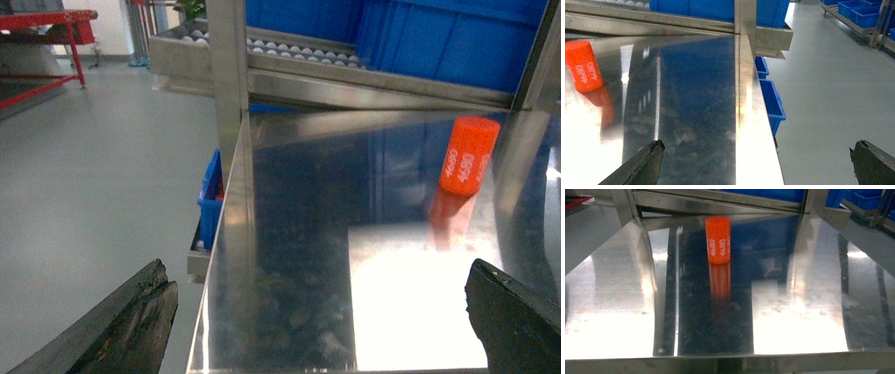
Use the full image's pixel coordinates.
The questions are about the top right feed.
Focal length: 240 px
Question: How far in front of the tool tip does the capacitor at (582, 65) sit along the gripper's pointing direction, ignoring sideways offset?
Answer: Approximately 30.0 centimeters.

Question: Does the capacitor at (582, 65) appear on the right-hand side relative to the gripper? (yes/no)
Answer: no

